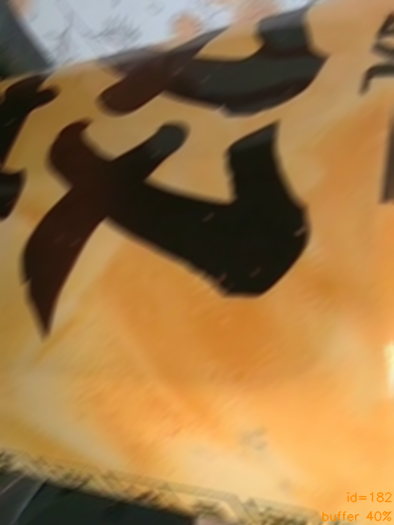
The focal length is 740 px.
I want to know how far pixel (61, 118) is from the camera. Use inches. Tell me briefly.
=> From the lens, pixel (61, 118) is about 3.3 in away.
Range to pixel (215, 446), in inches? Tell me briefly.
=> Judging by eye, pixel (215, 446) is 2.9 in from the camera.
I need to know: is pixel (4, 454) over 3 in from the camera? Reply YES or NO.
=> YES
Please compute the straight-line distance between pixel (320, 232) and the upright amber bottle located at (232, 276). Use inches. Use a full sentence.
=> The distance of pixel (320, 232) from the upright amber bottle located at (232, 276) is about 0.4 in.
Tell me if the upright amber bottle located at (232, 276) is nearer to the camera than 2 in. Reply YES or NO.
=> NO
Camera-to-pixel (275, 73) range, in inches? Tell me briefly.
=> Measured from the camera, pixel (275, 73) is 2.8 in away.
